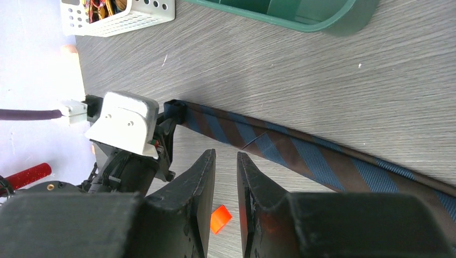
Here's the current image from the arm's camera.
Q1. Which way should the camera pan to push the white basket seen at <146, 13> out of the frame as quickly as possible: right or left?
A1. right

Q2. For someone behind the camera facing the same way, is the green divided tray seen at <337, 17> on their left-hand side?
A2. no

